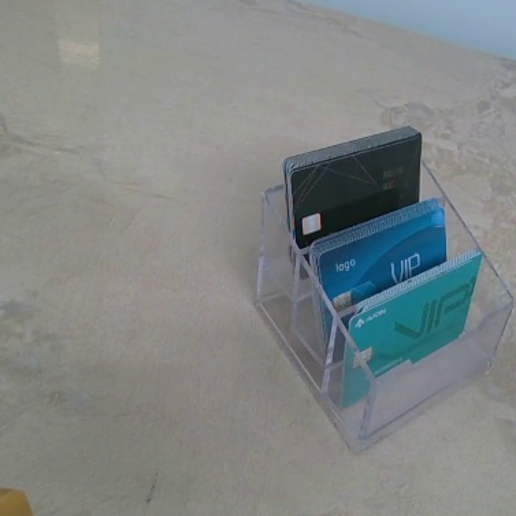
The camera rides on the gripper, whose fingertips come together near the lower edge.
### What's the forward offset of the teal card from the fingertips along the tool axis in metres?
0.164 m

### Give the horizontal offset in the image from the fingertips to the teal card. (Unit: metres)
Right 0.058 m

